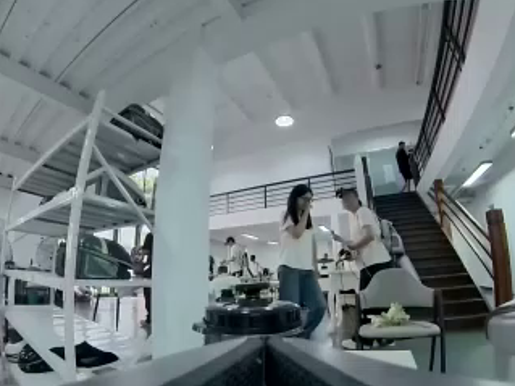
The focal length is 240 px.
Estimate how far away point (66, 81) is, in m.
1.92
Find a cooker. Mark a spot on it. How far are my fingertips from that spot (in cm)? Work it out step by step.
Where the fingertips would meet: pixel (276, 332), depth ~ 11.0 cm
Cooker: pixel (254, 320), depth ~ 51.5 cm
Ahead = object depth - fingertip depth = 51.5 - 11.0 = 40.5 cm
Right of the fingertips ~ -2.1 cm
Down from the fingertips ~ 16.9 cm
Distance = sqrt(ahead**2 + right**2 + down**2) = sqrt(40.5**2 + (-2.1)**2 + 16.9**2) = 43.9 cm
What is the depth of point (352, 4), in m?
1.19
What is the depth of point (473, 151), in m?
3.20
